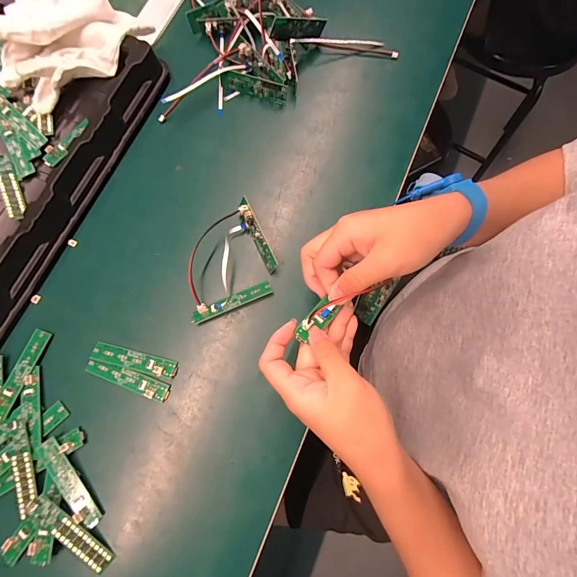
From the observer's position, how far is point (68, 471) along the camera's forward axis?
28.9cm

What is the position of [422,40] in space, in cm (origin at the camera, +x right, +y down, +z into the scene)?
(16.6, -30.7, 39.7)

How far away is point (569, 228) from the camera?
206mm

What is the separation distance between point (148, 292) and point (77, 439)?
149mm

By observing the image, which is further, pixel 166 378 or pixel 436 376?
pixel 166 378

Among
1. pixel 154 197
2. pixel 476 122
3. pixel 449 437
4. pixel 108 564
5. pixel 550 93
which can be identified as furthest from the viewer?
pixel 550 93

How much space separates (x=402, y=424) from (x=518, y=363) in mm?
136

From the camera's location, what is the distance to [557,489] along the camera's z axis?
0.169m

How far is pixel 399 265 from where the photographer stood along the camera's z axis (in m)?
0.228

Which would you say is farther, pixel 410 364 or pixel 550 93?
pixel 550 93

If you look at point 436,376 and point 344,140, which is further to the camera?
point 344,140

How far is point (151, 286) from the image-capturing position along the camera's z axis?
33.6 centimetres

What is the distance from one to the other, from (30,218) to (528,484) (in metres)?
0.442

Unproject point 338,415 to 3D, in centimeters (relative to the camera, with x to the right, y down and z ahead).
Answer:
(3.4, 8.6, 21.8)

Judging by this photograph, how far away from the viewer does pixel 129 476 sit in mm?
293

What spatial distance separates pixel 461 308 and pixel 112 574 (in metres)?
0.369

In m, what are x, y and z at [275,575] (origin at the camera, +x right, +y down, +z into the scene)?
(-0.035, 0.761, 0.853)

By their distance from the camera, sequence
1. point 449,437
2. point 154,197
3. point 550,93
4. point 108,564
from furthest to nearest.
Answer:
1. point 550,93
2. point 154,197
3. point 108,564
4. point 449,437

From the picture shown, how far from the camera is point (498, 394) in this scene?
21.3 cm

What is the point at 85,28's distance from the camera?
1.174 feet

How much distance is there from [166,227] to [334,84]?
26.1cm

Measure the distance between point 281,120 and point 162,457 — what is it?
0.379 metres

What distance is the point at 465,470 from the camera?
207mm
